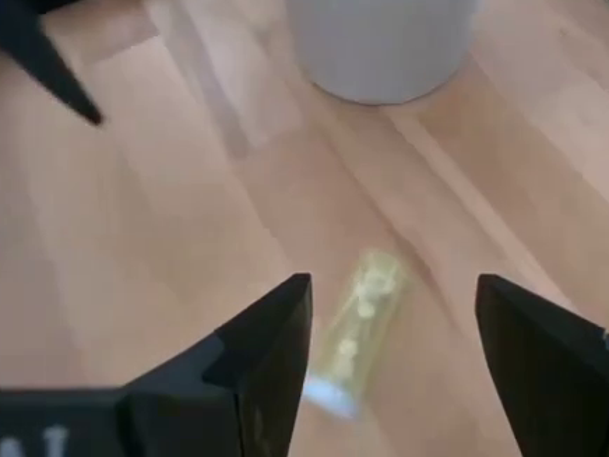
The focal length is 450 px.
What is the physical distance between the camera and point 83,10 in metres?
0.297

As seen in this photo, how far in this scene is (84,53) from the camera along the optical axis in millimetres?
280

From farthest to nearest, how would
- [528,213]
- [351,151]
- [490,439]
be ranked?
[351,151], [528,213], [490,439]

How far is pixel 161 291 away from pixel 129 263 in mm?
22

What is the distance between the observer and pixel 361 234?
204mm

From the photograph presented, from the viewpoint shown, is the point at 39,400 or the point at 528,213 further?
the point at 528,213

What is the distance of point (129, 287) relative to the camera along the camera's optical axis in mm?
211

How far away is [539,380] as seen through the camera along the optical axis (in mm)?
75

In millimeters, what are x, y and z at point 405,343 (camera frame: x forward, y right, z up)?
(181, 41, -46)

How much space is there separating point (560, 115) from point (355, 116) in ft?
0.343

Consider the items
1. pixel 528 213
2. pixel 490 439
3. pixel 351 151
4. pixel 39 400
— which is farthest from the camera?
pixel 351 151

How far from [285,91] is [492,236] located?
0.434ft

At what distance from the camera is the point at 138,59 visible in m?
0.271

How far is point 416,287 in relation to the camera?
190 millimetres

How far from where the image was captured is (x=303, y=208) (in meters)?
0.214

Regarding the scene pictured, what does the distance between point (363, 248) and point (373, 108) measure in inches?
3.10

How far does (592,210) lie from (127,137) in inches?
9.15

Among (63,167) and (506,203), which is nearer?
(506,203)

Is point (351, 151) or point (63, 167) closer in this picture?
point (351, 151)

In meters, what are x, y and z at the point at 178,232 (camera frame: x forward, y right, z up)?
(0.219, -0.058, -0.002)

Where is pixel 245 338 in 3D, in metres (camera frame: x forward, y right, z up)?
(0.074, -0.009, -0.018)

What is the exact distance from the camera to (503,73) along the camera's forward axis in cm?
23.0
